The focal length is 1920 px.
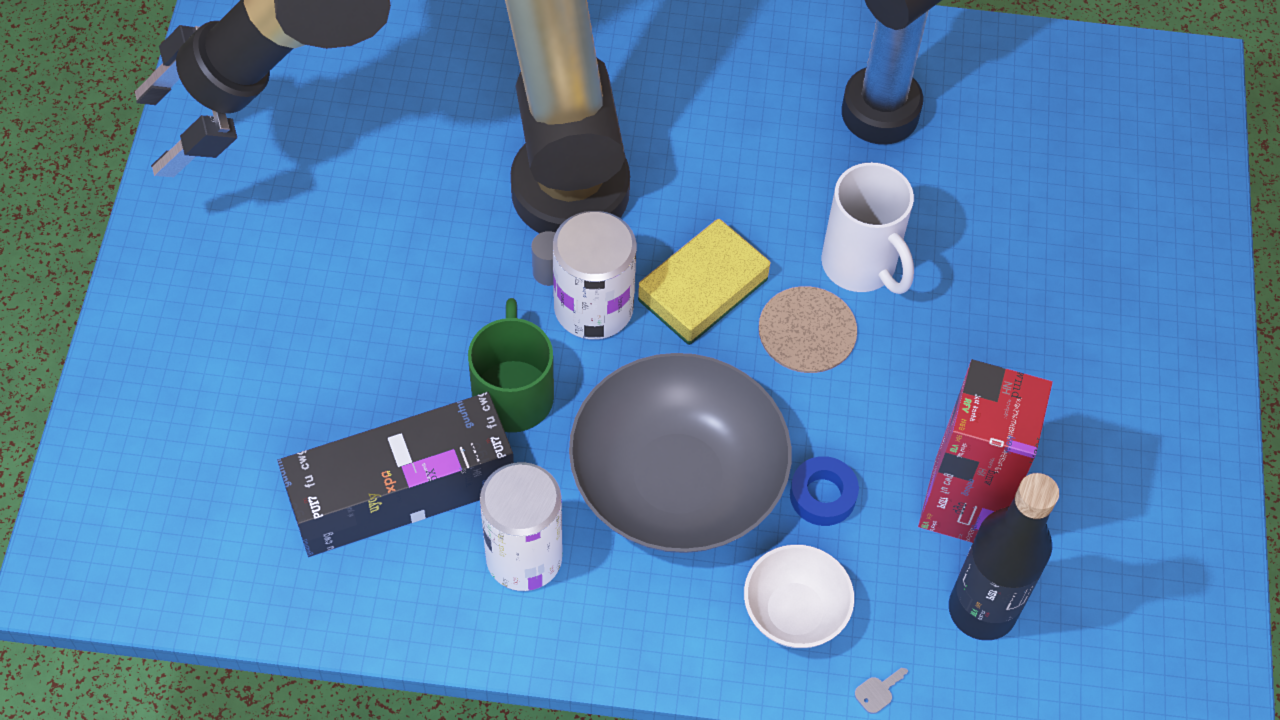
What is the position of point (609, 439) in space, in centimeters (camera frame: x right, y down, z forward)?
(-2.7, 7.1, 170.6)

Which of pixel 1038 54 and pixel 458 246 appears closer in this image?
pixel 458 246

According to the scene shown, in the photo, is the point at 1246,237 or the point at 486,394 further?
the point at 1246,237

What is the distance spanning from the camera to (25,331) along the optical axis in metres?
2.770

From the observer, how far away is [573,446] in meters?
1.662

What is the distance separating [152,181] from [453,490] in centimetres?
46.2

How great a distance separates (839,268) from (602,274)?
24.4 cm

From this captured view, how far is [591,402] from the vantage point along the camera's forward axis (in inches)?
66.49

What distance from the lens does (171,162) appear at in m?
1.633

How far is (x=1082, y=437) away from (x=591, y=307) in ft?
1.507

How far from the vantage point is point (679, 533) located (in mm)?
1666

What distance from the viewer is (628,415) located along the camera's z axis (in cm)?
171.7

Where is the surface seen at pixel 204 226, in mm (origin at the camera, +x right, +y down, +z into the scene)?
(-413, -127, 1822)

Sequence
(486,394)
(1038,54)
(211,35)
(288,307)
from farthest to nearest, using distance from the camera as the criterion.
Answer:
(1038,54) → (288,307) → (486,394) → (211,35)

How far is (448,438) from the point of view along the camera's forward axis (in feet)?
5.375

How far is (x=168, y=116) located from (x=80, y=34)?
1263 millimetres

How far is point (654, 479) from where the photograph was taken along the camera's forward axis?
1.699 metres
